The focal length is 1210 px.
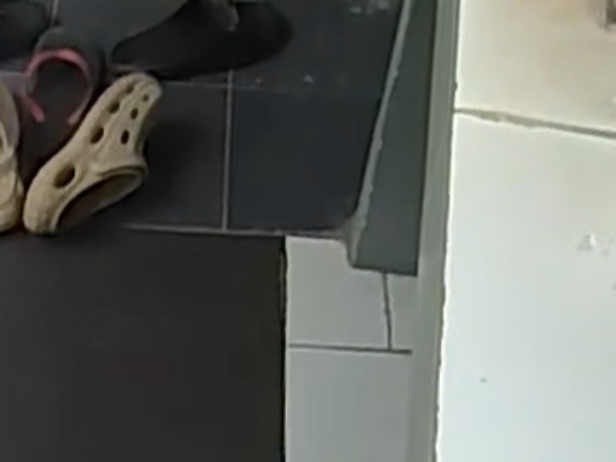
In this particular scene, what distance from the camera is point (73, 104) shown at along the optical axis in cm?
189.7

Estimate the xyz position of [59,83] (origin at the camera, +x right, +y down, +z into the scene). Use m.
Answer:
(-0.395, -0.234, 1.905)

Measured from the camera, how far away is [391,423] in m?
1.586

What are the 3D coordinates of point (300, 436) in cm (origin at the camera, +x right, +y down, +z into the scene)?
(-1.1, 26.8, 158.7)

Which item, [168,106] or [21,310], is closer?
[21,310]

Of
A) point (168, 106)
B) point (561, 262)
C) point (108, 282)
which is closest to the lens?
point (561, 262)

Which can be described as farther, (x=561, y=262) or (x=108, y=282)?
(x=108, y=282)

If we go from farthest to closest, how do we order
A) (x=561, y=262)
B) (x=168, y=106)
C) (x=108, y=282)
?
(x=168, y=106)
(x=108, y=282)
(x=561, y=262)

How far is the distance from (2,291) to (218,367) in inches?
12.93

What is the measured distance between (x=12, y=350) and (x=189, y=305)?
0.254 m

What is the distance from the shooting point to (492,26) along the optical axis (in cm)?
83.9

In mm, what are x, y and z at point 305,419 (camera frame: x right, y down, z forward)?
(-4, 247, 1594)

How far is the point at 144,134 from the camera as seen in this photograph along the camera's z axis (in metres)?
1.792

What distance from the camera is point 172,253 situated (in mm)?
1721

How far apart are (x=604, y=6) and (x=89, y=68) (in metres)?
1.185

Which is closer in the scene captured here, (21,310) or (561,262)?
(561,262)

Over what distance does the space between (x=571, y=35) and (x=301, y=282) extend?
0.928 m

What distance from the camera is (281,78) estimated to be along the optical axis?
2000mm

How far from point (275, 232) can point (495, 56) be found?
0.968 meters

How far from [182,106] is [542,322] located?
4.134 ft

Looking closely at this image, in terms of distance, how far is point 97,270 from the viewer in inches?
66.81

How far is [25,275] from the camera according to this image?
1.697 meters

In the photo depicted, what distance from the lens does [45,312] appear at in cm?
168.2
